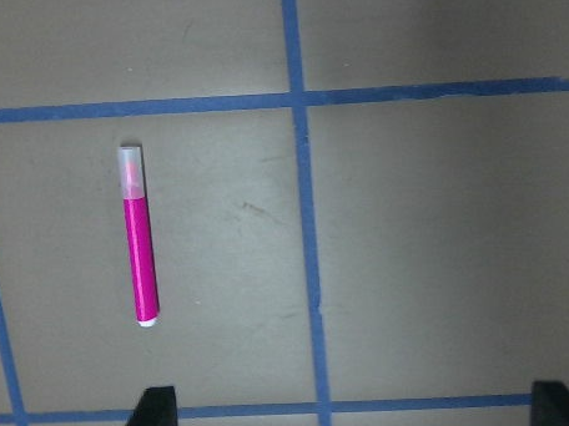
Q: The point at column 91, row 371 closer than 200 millimeters to the lens? True or false?
A: False.
Q: Calculate the distance from the point at column 325, row 360 to the point at column 91, row 371. Give it in millimeters. A rough figure will do.
A: 183 millimeters.
Q: Give me the range from the camera to the point at column 522, row 233. Give it in millimeters. A rough figure will do.
A: 410 millimeters.
Q: Between the point at column 522, row 233 and the point at column 95, row 417, how far is it? Give it in millimeters. A rough figure will do.
A: 361 millimeters.
Q: Give the depth of the point at column 199, row 217 relative to the camera. Give it in millimeters. A rough figure will do.
A: 422 millimeters.
Q: What is the true 3D distance from the point at column 199, row 217 to the point at column 565, row 359? Give it in millimeters. A rough figure will do.
A: 295 millimeters.
Q: Estimate the distance from the camera to the point at column 565, row 359. Give it in millimeters. A rough figure will do.
A: 435 millimeters.
